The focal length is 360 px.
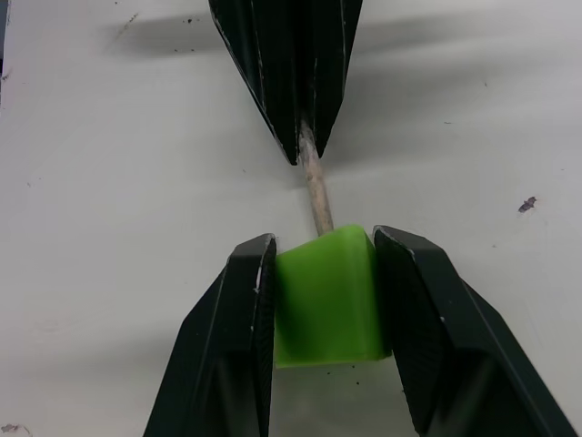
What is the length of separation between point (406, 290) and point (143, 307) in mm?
70

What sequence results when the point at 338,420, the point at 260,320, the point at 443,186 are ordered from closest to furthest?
the point at 260,320 < the point at 338,420 < the point at 443,186

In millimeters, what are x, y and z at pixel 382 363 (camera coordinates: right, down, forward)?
(24, 39, 94)

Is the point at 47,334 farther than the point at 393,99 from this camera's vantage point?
No

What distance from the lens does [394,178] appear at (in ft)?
0.367

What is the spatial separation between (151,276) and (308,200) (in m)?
0.051

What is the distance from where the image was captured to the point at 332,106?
89 mm

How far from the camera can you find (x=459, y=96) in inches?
4.86

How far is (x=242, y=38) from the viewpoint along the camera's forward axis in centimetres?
7.7

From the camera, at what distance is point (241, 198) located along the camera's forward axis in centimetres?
10.9

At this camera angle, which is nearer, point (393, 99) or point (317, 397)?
point (317, 397)

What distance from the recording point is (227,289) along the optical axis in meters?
0.070

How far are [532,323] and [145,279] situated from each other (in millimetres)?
110

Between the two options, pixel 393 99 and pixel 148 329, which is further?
pixel 393 99

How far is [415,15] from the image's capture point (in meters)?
0.135

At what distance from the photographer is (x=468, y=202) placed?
0.110 m

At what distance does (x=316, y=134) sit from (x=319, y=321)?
4.6cm

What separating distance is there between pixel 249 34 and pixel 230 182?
46mm

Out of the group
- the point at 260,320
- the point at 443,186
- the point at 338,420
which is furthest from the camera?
the point at 443,186

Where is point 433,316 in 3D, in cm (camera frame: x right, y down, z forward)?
(2.5, 1.7, 6.1)

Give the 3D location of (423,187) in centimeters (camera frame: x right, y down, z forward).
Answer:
(4.1, -0.9, 11.1)

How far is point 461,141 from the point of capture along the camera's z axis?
11.7 cm

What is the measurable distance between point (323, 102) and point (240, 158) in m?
0.037
